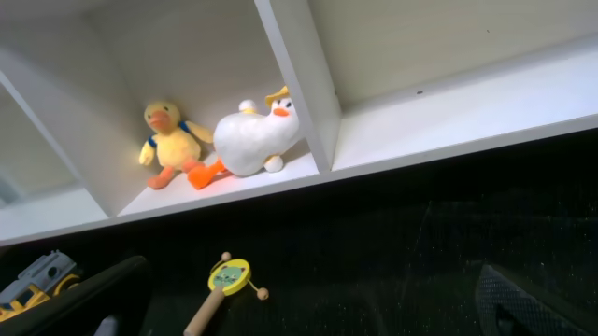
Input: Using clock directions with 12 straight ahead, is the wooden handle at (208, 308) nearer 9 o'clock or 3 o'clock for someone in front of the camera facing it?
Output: 3 o'clock.
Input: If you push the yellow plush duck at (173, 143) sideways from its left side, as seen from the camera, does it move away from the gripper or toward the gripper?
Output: Toward the gripper.
